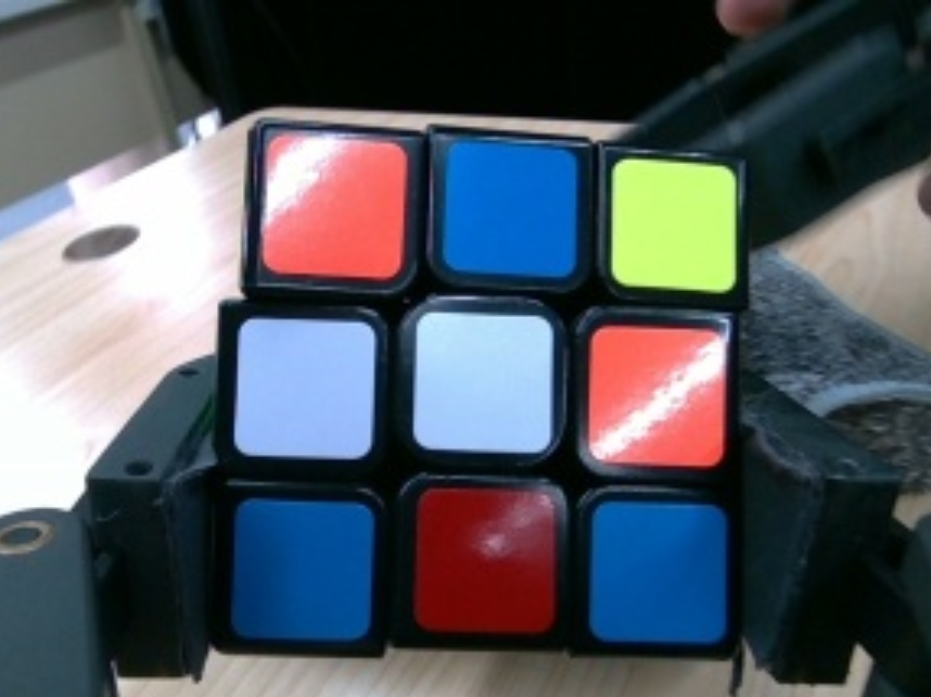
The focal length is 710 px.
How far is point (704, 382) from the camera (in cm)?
8.0
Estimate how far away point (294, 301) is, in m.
0.080
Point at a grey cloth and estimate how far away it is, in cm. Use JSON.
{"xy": [926, 408], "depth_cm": 19.8}
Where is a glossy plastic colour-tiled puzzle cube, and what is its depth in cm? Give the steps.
Pixel: (480, 441)
Edges: (220, 386), (734, 400)
Span in the image = sqrt((734 - 220)**2 + (400 - 386)**2) = 514 px
Actual span ~ 5.8 cm
Depth = focal length * actual span / span in the image = 710 * 5.8 / 514 = 8.0 cm
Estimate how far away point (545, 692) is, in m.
0.171
